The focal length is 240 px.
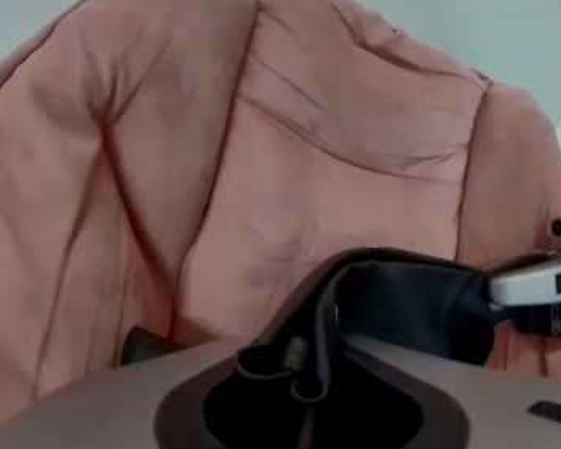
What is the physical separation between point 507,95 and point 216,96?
46.8cm

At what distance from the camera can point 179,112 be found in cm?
18.1

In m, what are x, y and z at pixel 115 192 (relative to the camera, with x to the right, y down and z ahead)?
(-0.115, -0.021, 0.153)

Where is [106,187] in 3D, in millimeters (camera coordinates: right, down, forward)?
(-114, -23, 141)

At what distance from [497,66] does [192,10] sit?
0.857 meters

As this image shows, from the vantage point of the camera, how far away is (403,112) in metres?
0.263

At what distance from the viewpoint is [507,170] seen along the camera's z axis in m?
0.261

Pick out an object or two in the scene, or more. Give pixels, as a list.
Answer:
- backpack (406,305)

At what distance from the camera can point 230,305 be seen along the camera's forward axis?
23.2 cm

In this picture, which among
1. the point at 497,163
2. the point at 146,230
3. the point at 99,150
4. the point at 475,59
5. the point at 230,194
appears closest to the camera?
the point at 99,150

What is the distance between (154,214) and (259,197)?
10.6 cm

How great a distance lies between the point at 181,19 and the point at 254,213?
190 millimetres

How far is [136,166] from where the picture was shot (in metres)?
0.166

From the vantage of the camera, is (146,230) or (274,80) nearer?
(146,230)

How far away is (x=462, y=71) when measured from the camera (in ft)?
0.858

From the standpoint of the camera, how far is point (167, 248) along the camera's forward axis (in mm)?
199

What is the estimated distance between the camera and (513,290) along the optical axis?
143 millimetres

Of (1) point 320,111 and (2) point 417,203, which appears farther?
(2) point 417,203
